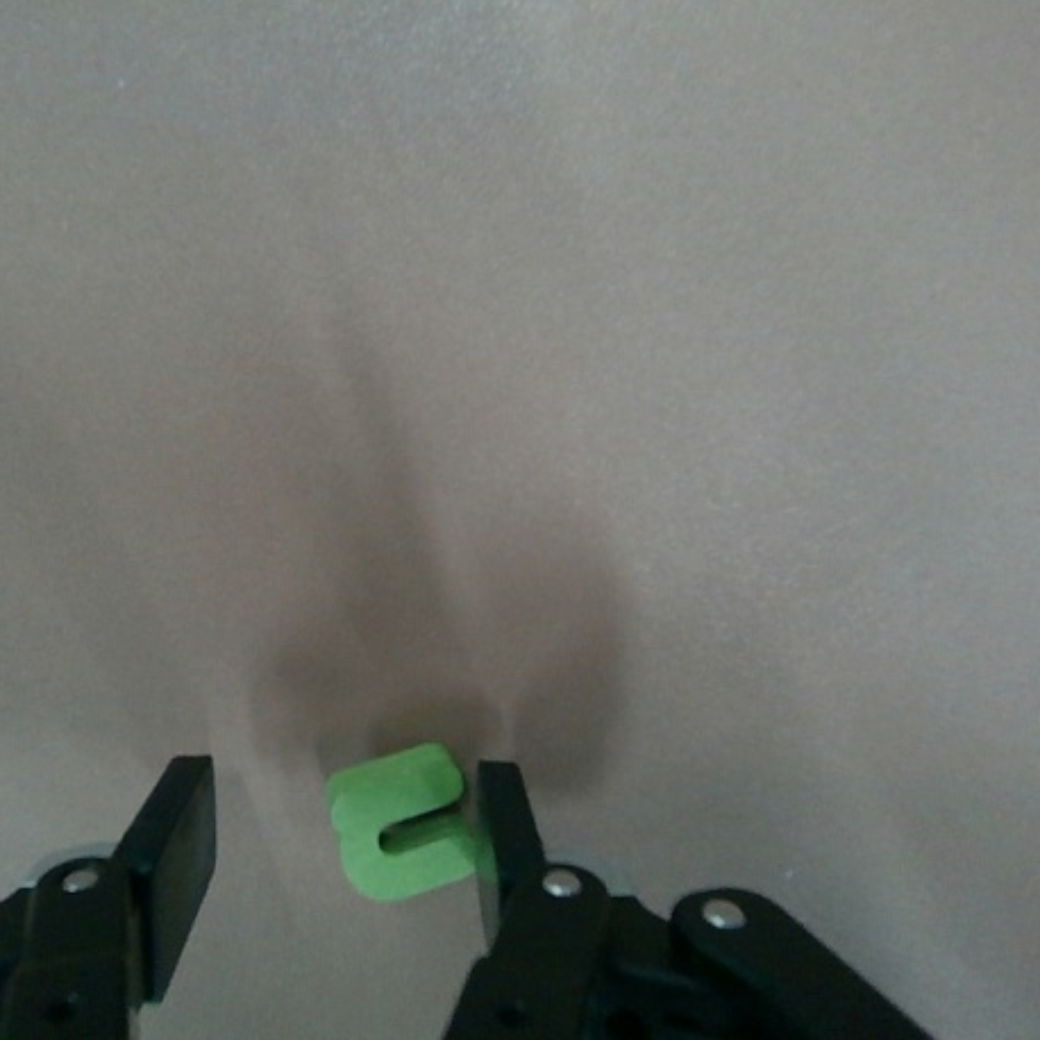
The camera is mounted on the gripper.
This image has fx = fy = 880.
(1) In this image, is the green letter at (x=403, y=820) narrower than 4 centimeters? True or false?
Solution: true
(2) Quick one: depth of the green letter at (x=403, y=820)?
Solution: Approximately 156 millimeters.
